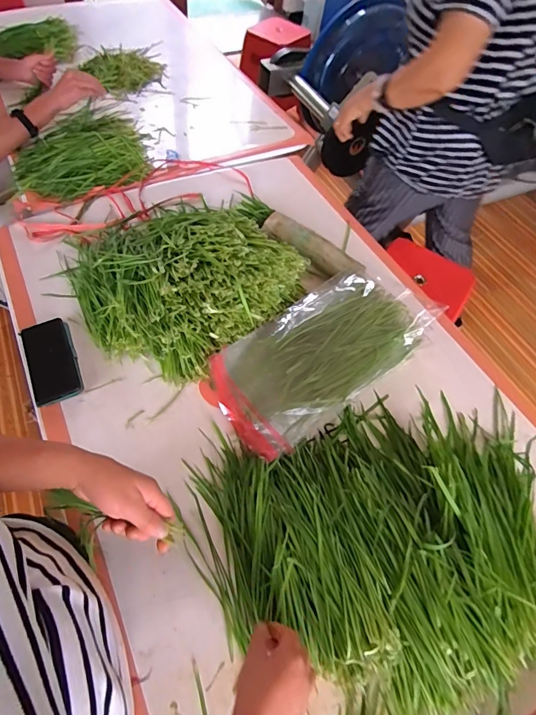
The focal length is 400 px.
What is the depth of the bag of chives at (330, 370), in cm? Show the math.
Opposite edges: (228, 420), (413, 294)
Physical size ≈ 39.3 cm
Size in the image = √((413 − 228)² + (420 − 294)²) = 224 px
Distance = focal length × physical size / size in the image = 400 × 39.3 / 224 = 70.2 cm
